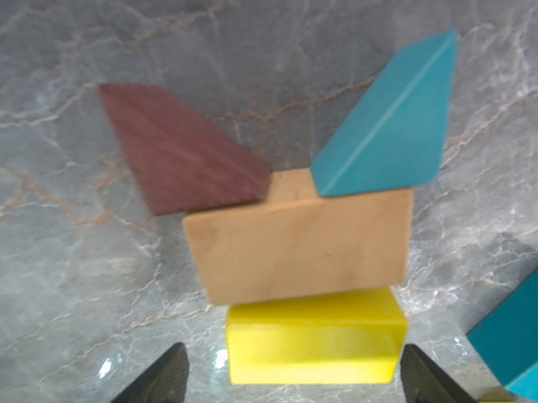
**fingertips—the tan bar at column 298, row 244 distance?
a) 5 centimeters
b) 4 centimeters
c) 3 centimeters**
a) 5 centimeters

